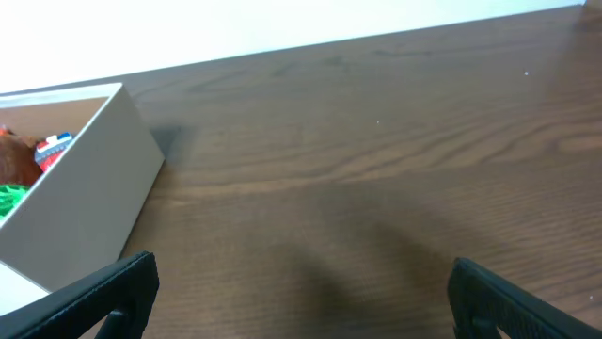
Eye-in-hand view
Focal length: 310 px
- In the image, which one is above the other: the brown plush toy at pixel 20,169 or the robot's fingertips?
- The brown plush toy at pixel 20,169
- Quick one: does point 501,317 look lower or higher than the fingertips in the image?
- Lower
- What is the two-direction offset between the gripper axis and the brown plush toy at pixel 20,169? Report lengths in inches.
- Left 10.6 in, down 2.0 in
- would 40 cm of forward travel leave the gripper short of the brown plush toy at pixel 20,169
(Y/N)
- N
